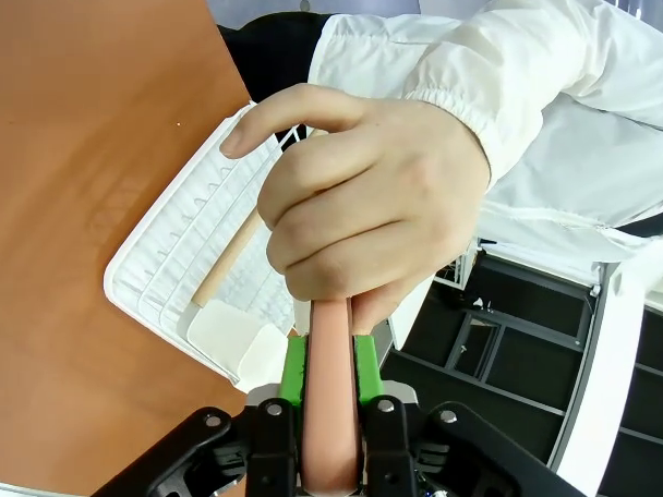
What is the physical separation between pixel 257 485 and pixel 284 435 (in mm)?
17

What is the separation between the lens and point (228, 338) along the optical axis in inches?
16.38

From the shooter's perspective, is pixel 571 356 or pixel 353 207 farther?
pixel 571 356

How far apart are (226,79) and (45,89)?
0.240 meters

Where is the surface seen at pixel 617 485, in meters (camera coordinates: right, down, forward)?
(3.386, 2.768, 3.125)

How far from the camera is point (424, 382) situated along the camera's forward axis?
4.866 meters

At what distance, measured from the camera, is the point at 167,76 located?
0.383 metres

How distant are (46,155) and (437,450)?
0.378 metres

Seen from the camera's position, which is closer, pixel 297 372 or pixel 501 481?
pixel 501 481

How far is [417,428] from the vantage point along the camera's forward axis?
9.6cm

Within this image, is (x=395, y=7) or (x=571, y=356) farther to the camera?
(x=571, y=356)

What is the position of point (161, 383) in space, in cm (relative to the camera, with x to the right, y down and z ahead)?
(-24.2, 19.2, 50.6)

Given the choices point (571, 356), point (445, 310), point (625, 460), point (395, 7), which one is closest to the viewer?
point (395, 7)

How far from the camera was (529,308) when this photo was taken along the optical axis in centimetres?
479.9

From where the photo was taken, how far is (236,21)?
141.6 cm

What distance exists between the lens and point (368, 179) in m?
0.165

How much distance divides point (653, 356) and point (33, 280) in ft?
18.781

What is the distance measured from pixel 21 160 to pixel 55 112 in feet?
0.177

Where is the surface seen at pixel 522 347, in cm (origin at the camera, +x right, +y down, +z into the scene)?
(248.5, 127.0, 460.3)

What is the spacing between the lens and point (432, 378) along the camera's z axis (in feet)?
15.917

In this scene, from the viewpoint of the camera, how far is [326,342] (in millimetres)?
125

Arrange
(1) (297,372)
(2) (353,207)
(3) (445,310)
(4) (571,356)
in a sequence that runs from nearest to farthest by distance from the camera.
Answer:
(1) (297,372) → (2) (353,207) → (4) (571,356) → (3) (445,310)

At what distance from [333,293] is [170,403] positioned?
49.5 centimetres
